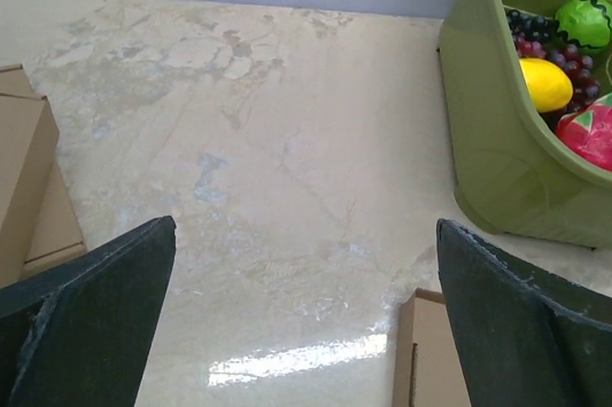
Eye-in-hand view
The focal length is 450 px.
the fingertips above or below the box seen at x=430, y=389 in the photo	above
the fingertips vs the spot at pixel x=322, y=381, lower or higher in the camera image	higher
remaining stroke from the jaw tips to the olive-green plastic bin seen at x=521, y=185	174 mm
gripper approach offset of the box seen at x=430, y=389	25 mm
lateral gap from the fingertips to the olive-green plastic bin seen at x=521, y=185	right: 189 mm
